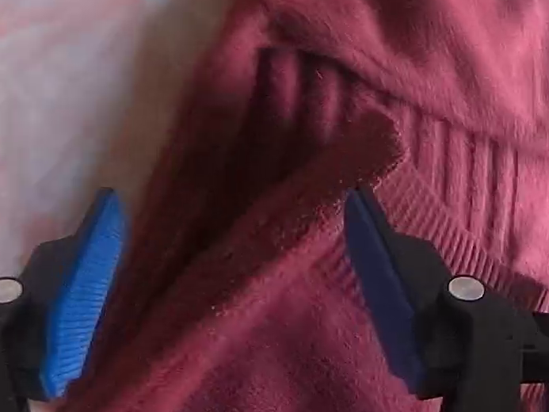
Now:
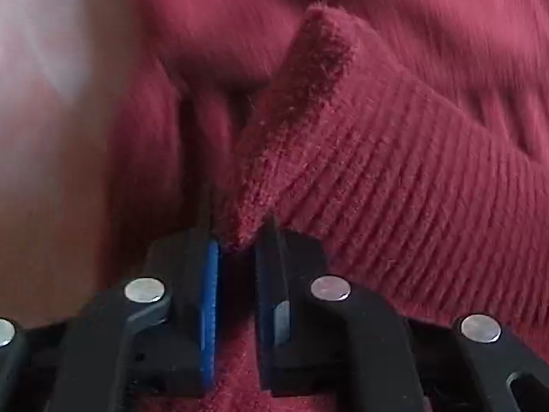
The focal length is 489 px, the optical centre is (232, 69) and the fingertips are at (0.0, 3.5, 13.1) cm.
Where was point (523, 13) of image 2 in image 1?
[527, 87]
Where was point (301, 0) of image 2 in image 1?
[380, 5]
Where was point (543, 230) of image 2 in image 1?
[489, 268]
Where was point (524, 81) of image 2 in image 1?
[511, 141]
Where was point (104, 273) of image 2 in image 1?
[158, 192]
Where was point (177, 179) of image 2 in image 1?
[242, 120]
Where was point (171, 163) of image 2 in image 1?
[243, 105]
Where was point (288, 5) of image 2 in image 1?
[371, 6]
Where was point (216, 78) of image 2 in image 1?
[303, 44]
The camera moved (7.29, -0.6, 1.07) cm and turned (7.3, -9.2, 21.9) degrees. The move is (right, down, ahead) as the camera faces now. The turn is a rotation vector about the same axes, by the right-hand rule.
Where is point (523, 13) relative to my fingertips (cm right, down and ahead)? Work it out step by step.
In image 1: (527, 87)
Lens distortion: too large to triangulate
Depth ≈ 24.5 cm
Right of the camera ≈ 16.8 cm
Down from the camera ≈ -3.3 cm
From the fingertips = (right, down, depth) − fingertips = (16.8, -3.3, 24.5) − (0.0, 3.5, 13.1) = (16.8, -6.8, 11.4) cm
Between the fingers? no
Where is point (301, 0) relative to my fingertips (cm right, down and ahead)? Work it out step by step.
In image 1: (380, 5)
Lens distortion: small
Corrected for the turn = (380, 5) rotated by (-7.3, 9.2, -21.9) degrees = (441, -4)
Parallax in x = 441 − 301 = 140 px
Pixels from centre = 441 − 232 = 209 px
Depth = (focal length × move right − pixels from centre × move ahead) ÷ parallax = (489 × 7.29 − 209 × 1.07) ÷ 140 = (3564.81 − 223.63) ÷ 140 = 3341.18 ÷ 140 = 23.9 cm
Right of the camera = (x − centre x) × depth ÷ focal length = (301 − 232) × 23.9 ÷ 489 = 3.4 cm
Down from the camera = (y − centre y) × depth ÷ focal length = (0 − 69) × 23.9 ÷ 489 = -3.4 cm
From the fingertips = (right, down, depth) − fingertips = (3.4, -3.4, 23.9) − (0.0, 3.5, 13.1) = (3.4, -6.9, 10.8) cm
Between the fingers? no
